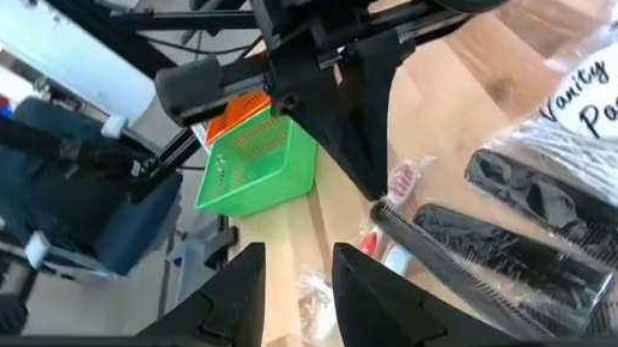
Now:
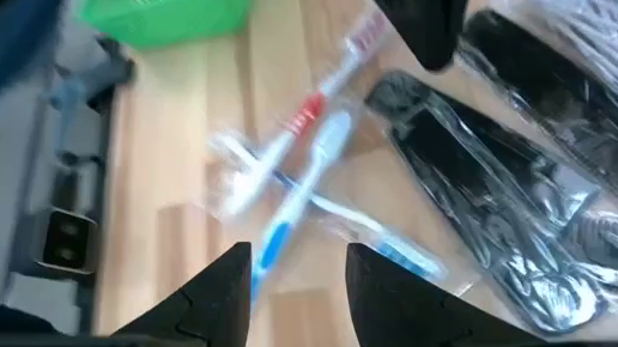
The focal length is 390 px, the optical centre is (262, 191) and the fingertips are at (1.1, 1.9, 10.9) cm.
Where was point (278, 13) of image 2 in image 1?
[335, 176]
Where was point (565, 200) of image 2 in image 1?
[588, 290]
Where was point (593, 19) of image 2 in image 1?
[566, 146]
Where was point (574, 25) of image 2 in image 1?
[555, 152]
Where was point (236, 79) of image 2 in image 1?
[312, 228]
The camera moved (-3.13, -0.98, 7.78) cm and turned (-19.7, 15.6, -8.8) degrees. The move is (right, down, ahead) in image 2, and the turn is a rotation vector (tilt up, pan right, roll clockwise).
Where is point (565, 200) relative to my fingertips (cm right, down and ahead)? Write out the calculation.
In image 1: (588, 290)
Lens distortion: small
Without the rotation = (588, 290) rotated by (19.7, -15.6, 8.8) degrees = (424, 181)
Shift in x = 424 - 565 = -141 px
Pixels from centre = 424 - 262 = 162 px
Depth = (focal length * move right - pixels from centre * move ahead) / shift = (390 * (-3.13) - 162 * 7.78) / (-141) = (-1220.7 - 1260.36) / (-141) = -2481.06 / (-141) = 17.6 cm
Right of the camera ~ 13.9 cm
Down from the camera ~ 0.4 cm
Offset = (right, down, depth) - fingertips = (13.9, 0.4, 17.6) - (1.1, 1.9, 10.9) = (12.8, -1.5, 6.7) cm
If I closed now, would that point be between the fingertips? no
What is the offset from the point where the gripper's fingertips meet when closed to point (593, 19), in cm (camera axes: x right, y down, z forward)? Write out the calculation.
In image 1: (566, 146)
Lens distortion: small
Without the rotation = (566, 146) rotated by (19.7, -15.6, 8.8) degrees = (450, 56)
Shift in x = 450 - 593 = -143 px
Pixels from centre = 450 - 262 = 188 px
Depth = (focal length * move right - pixels from centre * move ahead) / shift = (390 * (-3.13) - 188 * 7.78) / (-143) = (-1220.7 - 1462.64) / (-143) = -2683.34 / (-143) = 18.8 cm
Right of the camera ~ 16.1 cm
Down from the camera ~ -8.4 cm
Offset = (right, down, depth) - fingertips = (16.1, -8.4, 18.8) - (1.1, 1.9, 10.9) = (15.0, -10.3, 7.9) cm
If I closed now, would that point be between the fingertips? no
